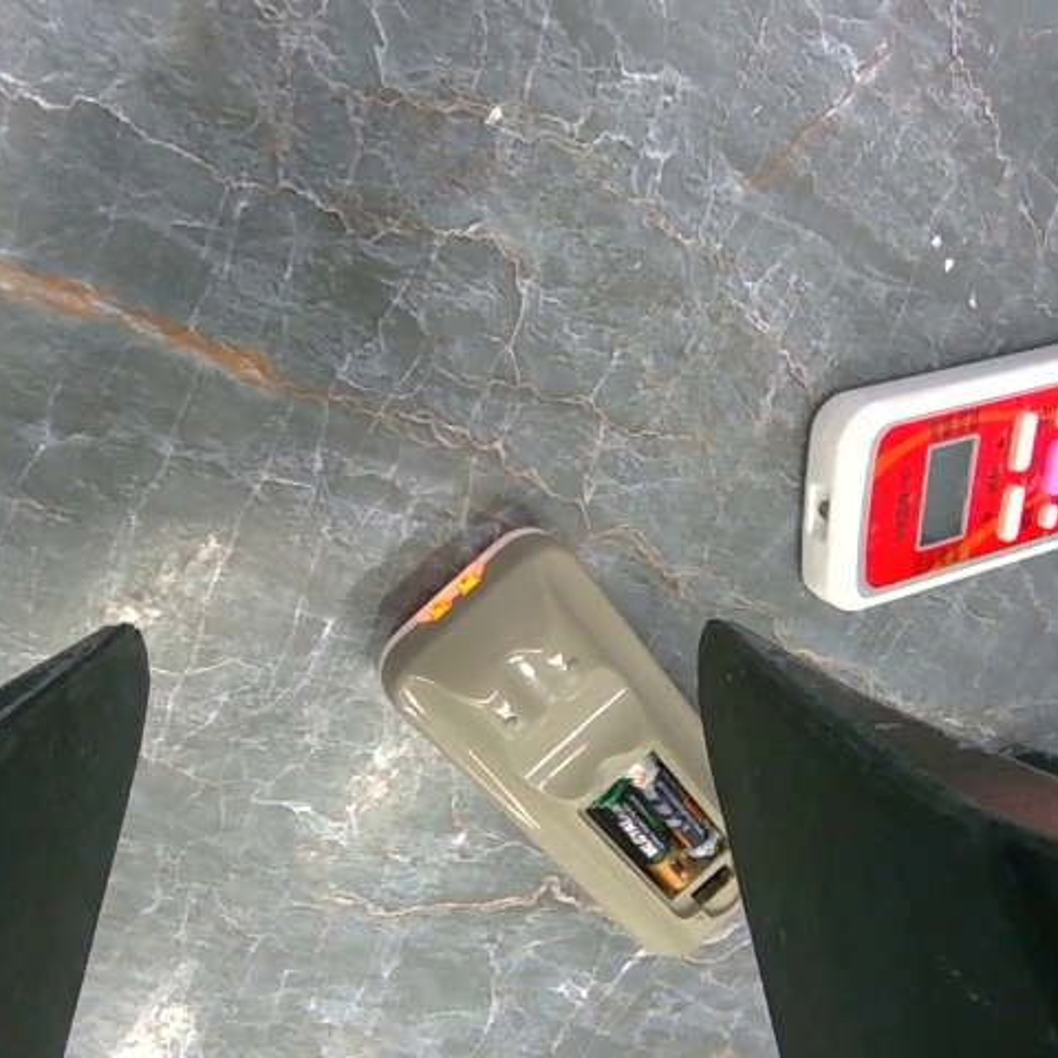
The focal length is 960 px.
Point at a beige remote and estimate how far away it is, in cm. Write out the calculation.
Position in the image: (543, 706)
Opposite edges: (517, 820), (665, 672)
Size in pixels = √((665 - 517)² + (820 - 672)²) = 209 px
Physical size ≈ 4.7 cm
Distance = focal length × physical size / size in pixels = 960 × 4.7 / 209 = 21.6 cm
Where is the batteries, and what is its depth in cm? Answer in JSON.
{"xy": [655, 818], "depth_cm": 22.7}
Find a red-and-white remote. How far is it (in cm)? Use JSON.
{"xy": [1026, 452], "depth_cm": 22.9}
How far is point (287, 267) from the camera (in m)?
0.17
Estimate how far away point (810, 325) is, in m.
0.22
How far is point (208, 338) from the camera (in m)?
0.17
